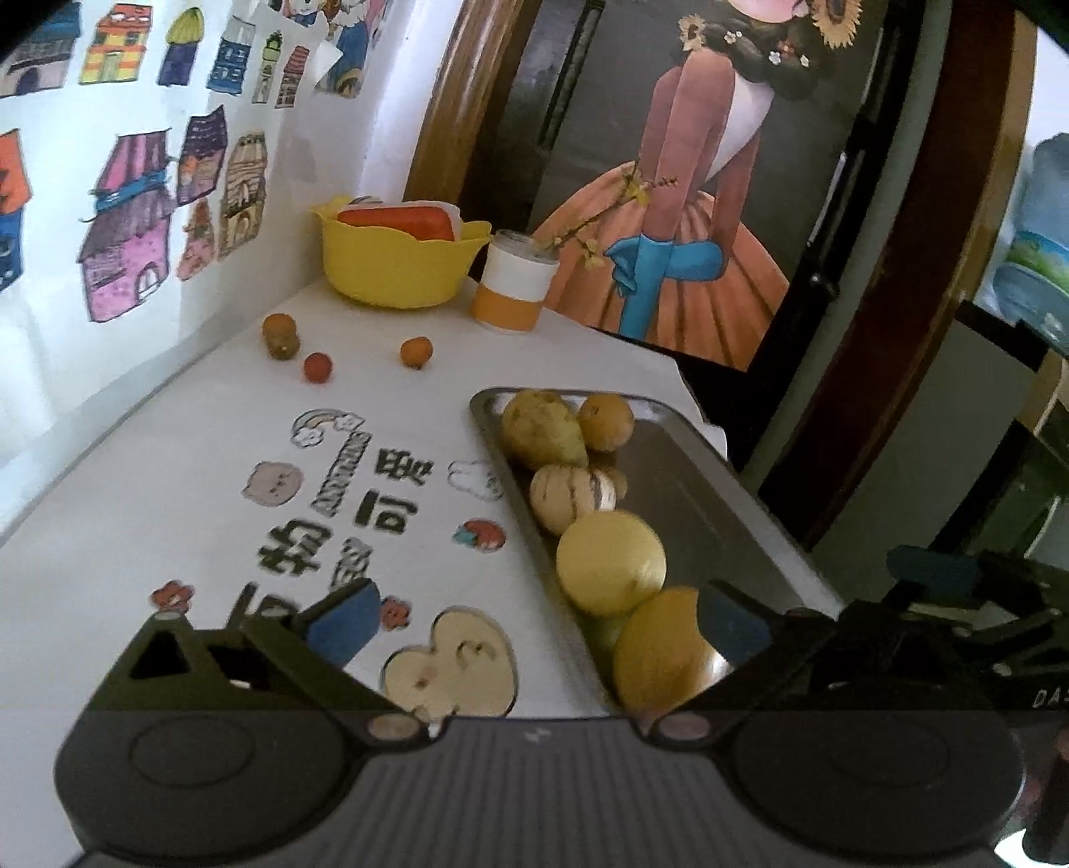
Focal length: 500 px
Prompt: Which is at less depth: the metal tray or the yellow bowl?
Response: metal tray

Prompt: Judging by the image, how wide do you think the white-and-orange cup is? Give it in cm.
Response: 7.5

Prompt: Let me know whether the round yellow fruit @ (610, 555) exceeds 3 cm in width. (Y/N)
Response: Y.

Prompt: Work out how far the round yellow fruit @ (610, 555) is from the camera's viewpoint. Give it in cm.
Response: 23.3

